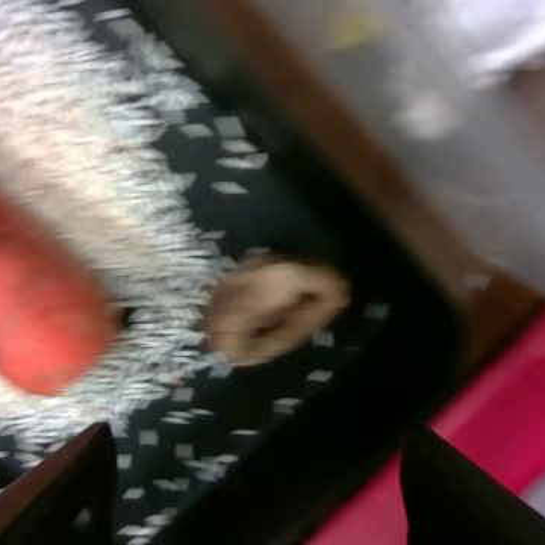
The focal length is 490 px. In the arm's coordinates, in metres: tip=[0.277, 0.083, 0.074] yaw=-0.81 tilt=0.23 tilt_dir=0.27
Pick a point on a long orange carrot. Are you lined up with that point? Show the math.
Long orange carrot: at (28, 303)
Spot straight below the gripper: (239, 342)
Offset right in the picture ≈ -0.057 m
Offset up in the picture ≈ 0.016 m
Picture right, in the arm's axes = (cos(yaw), sin(yaw)) = (cos(-0.81), sin(-0.81)) = (0.689, -0.724)
Picture up, in the arm's axes = (-sin(yaw), cos(yaw)) = (0.724, 0.689)
Move = offset right · picture right + offset up · picture up = -0.057 · (0.689, -0.724) + 0.016 · (0.724, 0.689) = (-0.028, 0.052) m
Target = tip + move = (0.277, 0.083) + (-0.028, 0.052) = (0.249, 0.135) m
Length of the move = √((-0.028)² + 0.052²) = 0.059 m
Lined up (within 0.02 m)? 0.059 ≥ 0.02, so no
